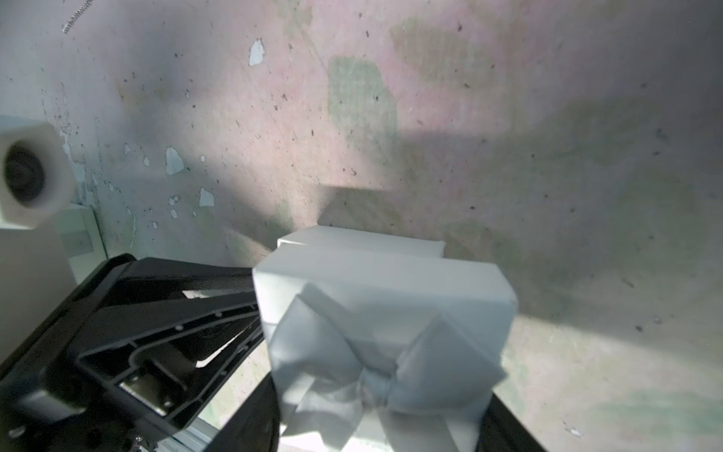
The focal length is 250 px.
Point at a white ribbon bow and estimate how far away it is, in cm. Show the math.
Location: (445, 375)
Edges: (272, 366), (489, 394)
Size in the image = √((489 - 272)² + (394 - 366)²) = 219 px
Real size ≈ 6.0 cm
Depth = focal length · real size / size in the image = 250 · 6.0 / 219 = 6.8 cm
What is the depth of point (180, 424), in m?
0.122
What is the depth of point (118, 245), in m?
0.241
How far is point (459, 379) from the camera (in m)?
0.064
